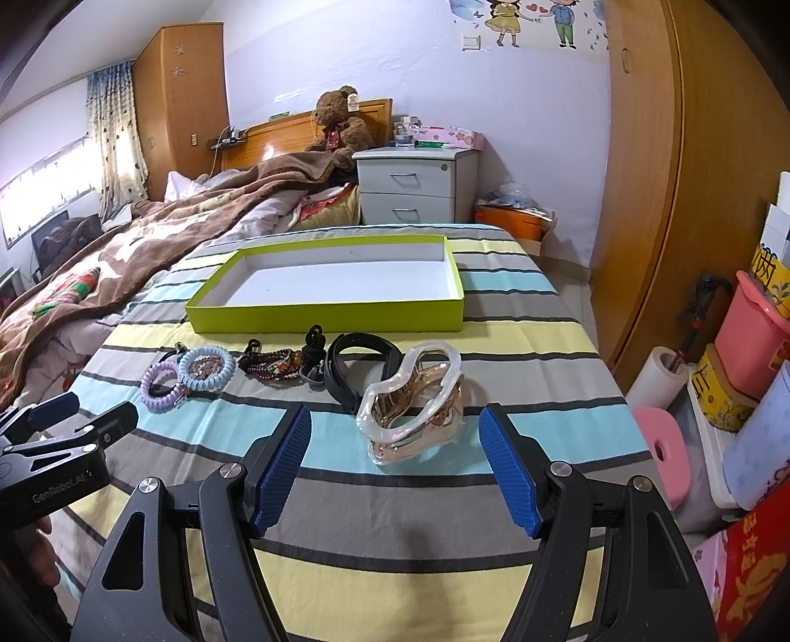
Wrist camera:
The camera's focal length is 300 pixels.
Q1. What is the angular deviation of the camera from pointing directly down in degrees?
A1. 53

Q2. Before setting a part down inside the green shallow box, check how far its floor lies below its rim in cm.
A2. 3.1

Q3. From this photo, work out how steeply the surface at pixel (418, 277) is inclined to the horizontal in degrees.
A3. 1

